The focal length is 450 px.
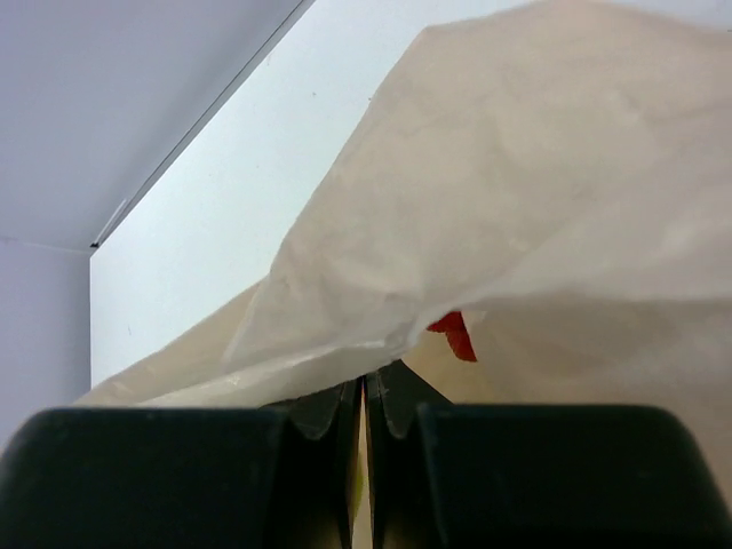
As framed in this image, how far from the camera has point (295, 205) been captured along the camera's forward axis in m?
0.400

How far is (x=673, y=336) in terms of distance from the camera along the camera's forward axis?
0.198 meters

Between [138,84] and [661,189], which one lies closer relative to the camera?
[661,189]

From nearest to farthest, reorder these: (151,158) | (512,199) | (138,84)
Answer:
(512,199) → (138,84) → (151,158)

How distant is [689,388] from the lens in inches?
7.56

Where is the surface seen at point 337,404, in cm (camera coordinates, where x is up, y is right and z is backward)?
(-2.5, -0.5, -8.7)

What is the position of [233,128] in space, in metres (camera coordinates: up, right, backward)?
(0.159, -0.142, -0.496)

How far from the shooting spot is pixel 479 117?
279 millimetres

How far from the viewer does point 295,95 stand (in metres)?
0.419

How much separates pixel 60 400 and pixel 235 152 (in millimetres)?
597

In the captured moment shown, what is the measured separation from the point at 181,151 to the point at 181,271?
7.11 inches

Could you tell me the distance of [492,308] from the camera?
9.24 inches

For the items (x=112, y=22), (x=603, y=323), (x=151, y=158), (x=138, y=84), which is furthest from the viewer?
(x=151, y=158)

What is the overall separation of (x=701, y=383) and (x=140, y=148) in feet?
2.254

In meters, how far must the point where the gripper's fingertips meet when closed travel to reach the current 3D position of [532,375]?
0.120

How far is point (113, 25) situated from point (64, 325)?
0.585 metres

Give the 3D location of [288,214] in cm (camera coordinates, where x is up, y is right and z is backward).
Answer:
(5.2, -6.6, -40.5)

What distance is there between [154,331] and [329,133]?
377 millimetres

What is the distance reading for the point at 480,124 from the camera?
0.908ft

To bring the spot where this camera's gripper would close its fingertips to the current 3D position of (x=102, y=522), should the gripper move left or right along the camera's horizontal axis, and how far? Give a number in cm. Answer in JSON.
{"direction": "left", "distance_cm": 1.7}

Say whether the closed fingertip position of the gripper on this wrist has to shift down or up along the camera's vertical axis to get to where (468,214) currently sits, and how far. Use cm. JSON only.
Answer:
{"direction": "up", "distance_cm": 5.5}

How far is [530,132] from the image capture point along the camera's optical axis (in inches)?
10.08

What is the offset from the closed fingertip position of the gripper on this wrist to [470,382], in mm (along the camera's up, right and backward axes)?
(-39, 59, -94)

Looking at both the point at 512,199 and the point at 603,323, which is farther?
the point at 512,199

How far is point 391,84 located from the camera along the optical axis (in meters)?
0.333

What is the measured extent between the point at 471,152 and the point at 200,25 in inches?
14.05

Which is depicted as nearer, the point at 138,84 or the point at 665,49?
the point at 665,49
